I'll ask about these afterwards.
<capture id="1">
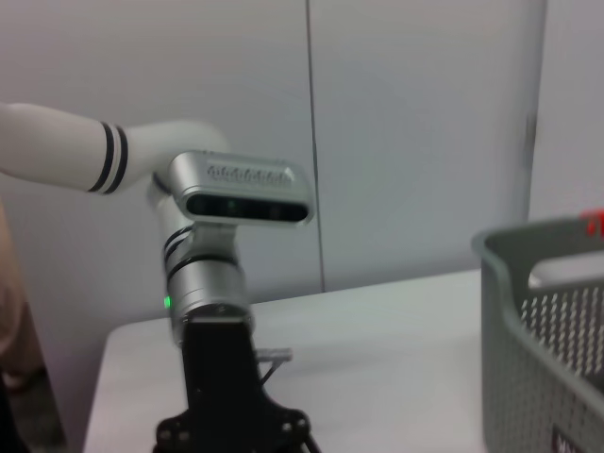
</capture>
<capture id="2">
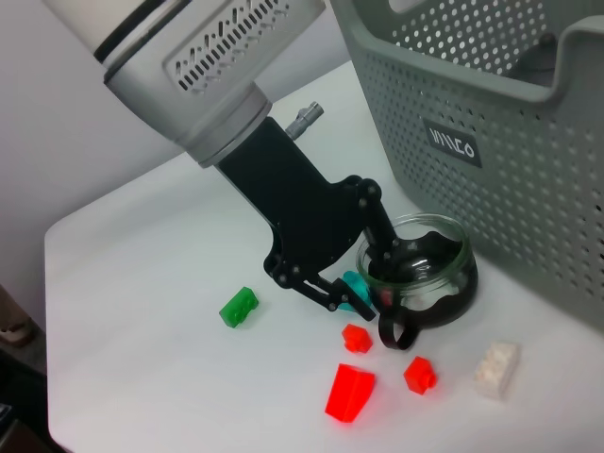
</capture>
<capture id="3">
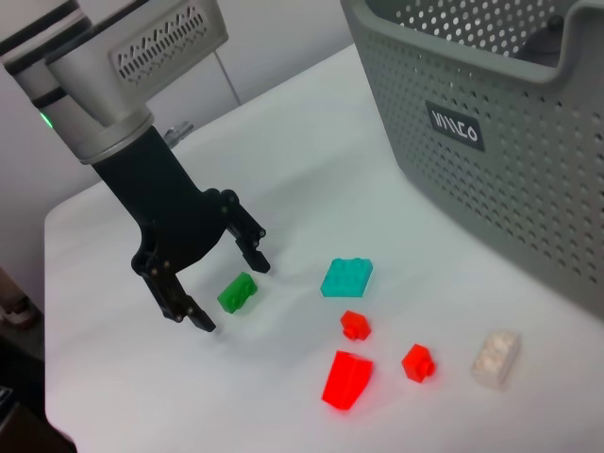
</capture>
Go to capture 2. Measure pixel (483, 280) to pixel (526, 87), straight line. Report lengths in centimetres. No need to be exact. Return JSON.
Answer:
{"estimate_cm": 17}
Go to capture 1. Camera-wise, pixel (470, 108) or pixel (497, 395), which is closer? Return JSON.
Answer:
{"estimate": "pixel (497, 395)"}
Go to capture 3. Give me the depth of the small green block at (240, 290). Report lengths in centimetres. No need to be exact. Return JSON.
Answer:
{"estimate_cm": 45}
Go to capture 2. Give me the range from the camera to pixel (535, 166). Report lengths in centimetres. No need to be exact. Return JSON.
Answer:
{"estimate_cm": 29}
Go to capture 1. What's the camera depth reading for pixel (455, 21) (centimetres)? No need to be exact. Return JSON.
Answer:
{"estimate_cm": 73}
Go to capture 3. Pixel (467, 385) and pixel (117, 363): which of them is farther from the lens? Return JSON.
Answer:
{"estimate": "pixel (117, 363)"}
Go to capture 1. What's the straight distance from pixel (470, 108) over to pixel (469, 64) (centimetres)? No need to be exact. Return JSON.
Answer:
{"estimate_cm": 6}
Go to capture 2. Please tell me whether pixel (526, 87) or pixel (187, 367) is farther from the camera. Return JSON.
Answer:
{"estimate": "pixel (187, 367)"}
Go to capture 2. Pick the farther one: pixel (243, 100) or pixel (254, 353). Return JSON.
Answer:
{"estimate": "pixel (254, 353)"}
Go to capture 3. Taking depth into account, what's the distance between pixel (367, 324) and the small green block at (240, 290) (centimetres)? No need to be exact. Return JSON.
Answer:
{"estimate_cm": 12}
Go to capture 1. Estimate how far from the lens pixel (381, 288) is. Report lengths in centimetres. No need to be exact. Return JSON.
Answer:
{"estimate_cm": 80}
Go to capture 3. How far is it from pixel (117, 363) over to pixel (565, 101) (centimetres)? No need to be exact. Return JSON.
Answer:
{"estimate_cm": 38}
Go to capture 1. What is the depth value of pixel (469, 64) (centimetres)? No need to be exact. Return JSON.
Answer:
{"estimate_cm": 76}
